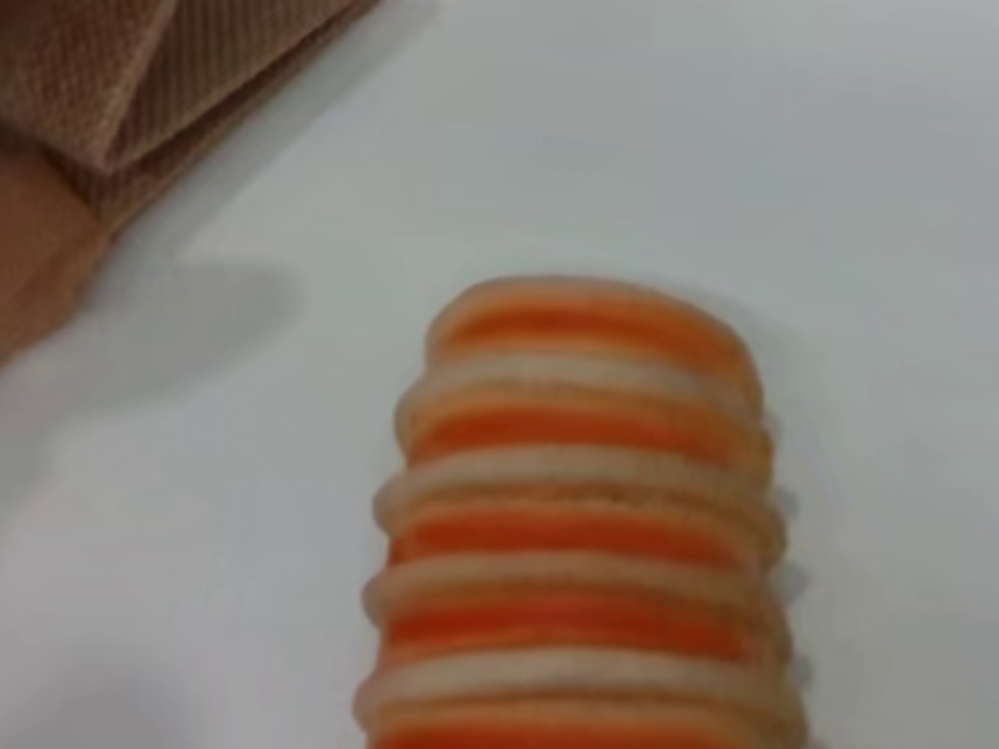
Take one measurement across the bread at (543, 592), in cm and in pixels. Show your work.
Physical size ≈ 6.0 cm
Endpoints: (368, 592), (779, 592)
Apparent size = 779 - 368 = 411 px
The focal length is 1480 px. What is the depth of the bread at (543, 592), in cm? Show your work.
Depth = focal length · physical size / apparent size = 1480 · 6.0 / 411 = 21.6 cm
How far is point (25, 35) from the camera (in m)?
0.290
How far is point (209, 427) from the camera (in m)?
0.272
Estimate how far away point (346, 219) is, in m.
0.293
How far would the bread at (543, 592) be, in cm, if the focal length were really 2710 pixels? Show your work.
Depth = focal length · physical size / apparent size = 2710 · 6.0 / 411 = 39.6 cm
